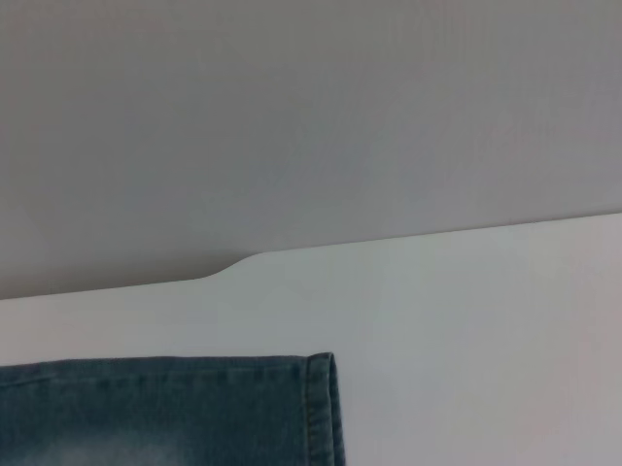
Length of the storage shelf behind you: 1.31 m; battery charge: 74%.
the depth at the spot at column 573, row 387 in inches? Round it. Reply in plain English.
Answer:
The camera depth at the spot at column 573, row 387 is 15 inches.
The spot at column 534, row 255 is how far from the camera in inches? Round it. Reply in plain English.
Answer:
Relative to the camera, the spot at column 534, row 255 sits at a depth of 19 inches.
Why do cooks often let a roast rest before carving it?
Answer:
Resting helps the meat hold on to its juices, so less runs out when it is carved.
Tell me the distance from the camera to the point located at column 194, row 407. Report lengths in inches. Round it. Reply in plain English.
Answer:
The depth of the point located at column 194, row 407 is 17 inches.
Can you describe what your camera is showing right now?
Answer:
I see a plain white surface with a dark bluish item with stitched edges in the lower left. Behind the white surface is a plain grey area that fills the top of the view.
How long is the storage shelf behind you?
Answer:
The storage shelf behind me is 1.31 m long.
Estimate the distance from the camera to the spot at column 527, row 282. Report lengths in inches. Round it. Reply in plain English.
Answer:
From the viewpoint of this photo, the spot at column 527, row 282 is 18 inches away.
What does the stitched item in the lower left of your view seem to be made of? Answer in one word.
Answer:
Denim
